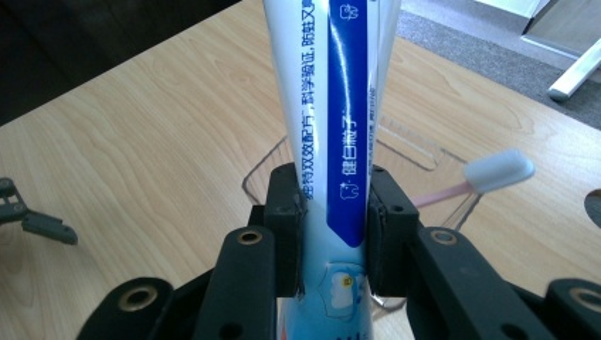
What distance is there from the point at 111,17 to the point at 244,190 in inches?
45.63

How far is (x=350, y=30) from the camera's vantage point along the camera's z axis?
0.248ft

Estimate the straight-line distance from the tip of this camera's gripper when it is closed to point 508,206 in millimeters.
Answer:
243

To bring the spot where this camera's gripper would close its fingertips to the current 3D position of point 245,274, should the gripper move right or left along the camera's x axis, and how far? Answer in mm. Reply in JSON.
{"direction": "left", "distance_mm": 19}

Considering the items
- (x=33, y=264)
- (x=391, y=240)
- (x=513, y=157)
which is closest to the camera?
(x=391, y=240)

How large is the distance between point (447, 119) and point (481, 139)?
40mm

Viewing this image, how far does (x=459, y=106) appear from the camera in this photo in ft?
1.129

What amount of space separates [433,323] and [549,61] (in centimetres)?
159.0

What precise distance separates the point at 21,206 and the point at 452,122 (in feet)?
1.328

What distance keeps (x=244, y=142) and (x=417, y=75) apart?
225 mm

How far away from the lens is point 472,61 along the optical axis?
126.3cm

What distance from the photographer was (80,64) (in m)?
1.108

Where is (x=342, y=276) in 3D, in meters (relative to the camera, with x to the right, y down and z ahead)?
(0.011, 0.029, 0.082)

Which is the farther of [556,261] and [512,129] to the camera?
[512,129]

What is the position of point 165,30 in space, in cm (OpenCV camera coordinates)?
(-55.6, -57.5, 126.4)

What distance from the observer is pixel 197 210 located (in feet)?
0.980

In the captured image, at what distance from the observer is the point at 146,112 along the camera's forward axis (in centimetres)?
38.3

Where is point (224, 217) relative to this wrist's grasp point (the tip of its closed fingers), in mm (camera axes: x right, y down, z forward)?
(-80, 39, 179)

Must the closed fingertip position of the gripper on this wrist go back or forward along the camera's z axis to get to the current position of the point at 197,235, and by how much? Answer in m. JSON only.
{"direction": "forward", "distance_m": 0.171}

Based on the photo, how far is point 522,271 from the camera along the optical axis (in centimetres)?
24.4

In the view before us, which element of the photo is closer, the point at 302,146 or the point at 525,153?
the point at 302,146

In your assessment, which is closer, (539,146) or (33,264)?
(33,264)

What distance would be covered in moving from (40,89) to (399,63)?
4.072 ft

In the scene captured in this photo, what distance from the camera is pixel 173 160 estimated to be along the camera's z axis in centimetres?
33.6

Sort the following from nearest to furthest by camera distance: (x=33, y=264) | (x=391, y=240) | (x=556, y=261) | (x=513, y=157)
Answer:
(x=391, y=240) → (x=513, y=157) → (x=556, y=261) → (x=33, y=264)

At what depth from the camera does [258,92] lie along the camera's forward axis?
1.260 ft

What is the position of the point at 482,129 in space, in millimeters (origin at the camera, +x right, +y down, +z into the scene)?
(193, -42, 324)
